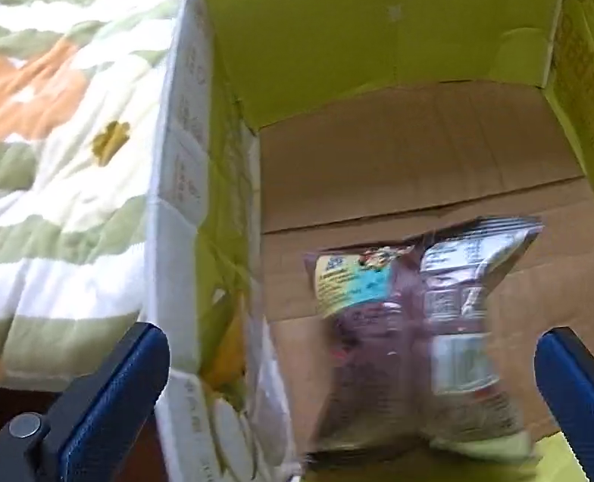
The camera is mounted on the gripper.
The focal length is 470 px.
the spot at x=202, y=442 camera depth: 14cm
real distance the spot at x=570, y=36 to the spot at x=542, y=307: 19cm
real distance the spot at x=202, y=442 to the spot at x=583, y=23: 32cm
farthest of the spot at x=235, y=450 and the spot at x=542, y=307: The spot at x=542, y=307
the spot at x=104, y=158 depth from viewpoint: 57cm
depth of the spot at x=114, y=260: 49cm
